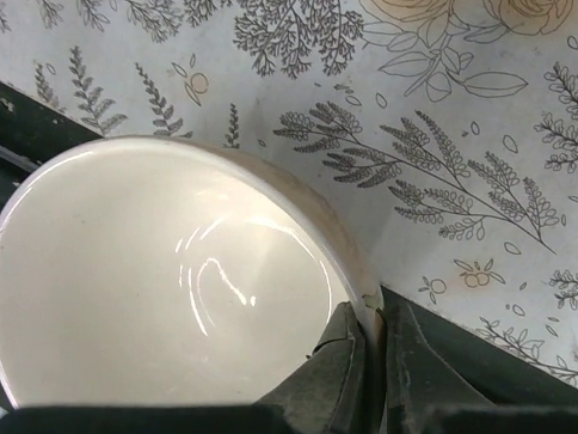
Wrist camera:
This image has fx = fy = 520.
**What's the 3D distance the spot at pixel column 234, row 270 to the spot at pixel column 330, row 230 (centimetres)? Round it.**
6 cm.

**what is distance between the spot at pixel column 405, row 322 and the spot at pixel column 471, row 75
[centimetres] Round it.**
10 cm.

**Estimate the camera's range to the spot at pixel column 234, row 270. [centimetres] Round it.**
19 cm.

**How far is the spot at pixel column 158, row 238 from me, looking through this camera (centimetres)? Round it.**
18 cm.

